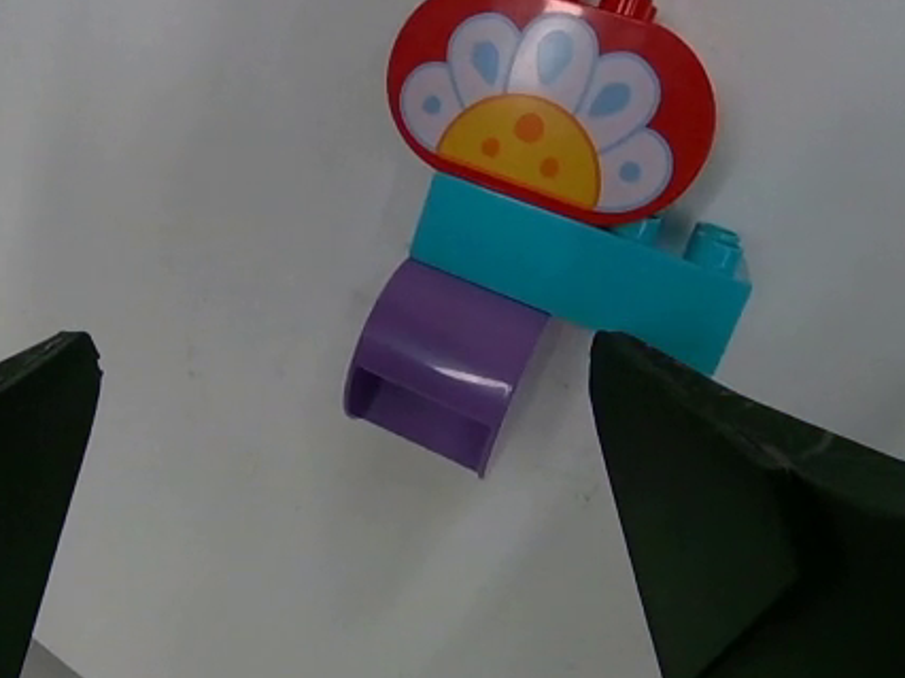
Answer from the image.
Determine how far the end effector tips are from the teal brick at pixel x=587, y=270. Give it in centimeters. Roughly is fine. 5 cm
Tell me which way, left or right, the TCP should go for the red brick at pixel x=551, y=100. right
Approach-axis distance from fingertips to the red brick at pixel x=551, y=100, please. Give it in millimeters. 39 mm
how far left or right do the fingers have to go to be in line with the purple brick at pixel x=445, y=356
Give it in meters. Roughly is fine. right: 0.02 m
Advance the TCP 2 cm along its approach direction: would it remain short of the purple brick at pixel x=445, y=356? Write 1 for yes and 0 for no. 0
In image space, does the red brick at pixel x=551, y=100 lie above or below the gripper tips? above
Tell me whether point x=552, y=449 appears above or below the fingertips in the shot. below
